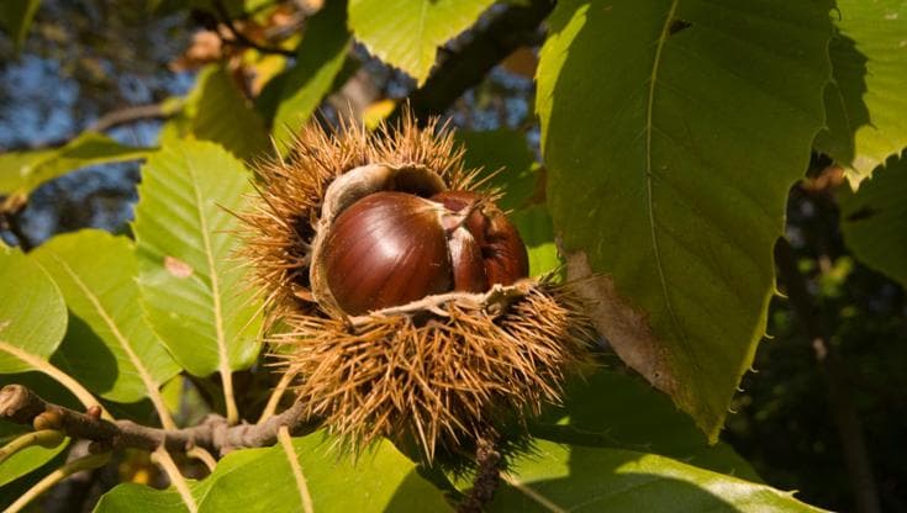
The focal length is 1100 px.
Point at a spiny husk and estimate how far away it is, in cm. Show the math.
Location: (414, 342)
Edges: (258, 172), (522, 423)
Span in pixels = √((522 - 258)² + (423 - 172)²) = 364 px
True span ≈ 7.7 cm
Depth = focal length · true span / span in pixels = 1100 · 7.7 / 364 = 23.3 cm
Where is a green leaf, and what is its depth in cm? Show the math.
Location: (196, 257)
Edges: (182, 143), (211, 373)
Span in pixels = √((211 - 182)² + (373 - 143)²) = 232 px
True span ≈ 6.5 cm
Depth = focal length · true span / span in pixels = 1100 · 6.5 / 232 = 30.8 cm
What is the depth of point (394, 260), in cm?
23.2
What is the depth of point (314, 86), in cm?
36.1
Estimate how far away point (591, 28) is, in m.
0.253
